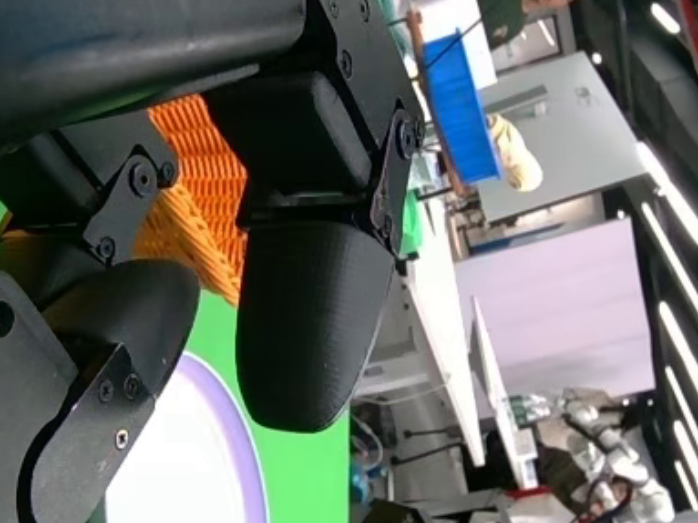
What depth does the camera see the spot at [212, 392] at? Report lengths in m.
Around 0.493 metres.
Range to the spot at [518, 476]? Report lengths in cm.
313.5 centimetres from the camera.
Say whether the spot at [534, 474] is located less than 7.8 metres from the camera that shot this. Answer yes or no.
yes
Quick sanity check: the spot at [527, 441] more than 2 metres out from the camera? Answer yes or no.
yes
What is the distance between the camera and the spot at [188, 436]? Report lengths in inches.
18.7 inches or so.
